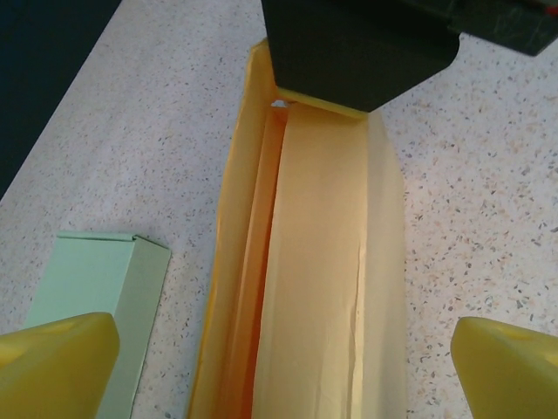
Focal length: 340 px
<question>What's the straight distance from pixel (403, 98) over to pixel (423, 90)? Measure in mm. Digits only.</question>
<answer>15</answer>
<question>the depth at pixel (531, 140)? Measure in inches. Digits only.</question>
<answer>8.0</answer>
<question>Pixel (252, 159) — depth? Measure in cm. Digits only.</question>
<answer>13.1</answer>
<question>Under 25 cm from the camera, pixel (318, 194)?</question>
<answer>Yes.</answer>
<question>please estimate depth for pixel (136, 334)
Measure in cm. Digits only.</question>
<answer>25.7</answer>
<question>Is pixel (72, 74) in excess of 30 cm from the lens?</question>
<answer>Yes.</answer>
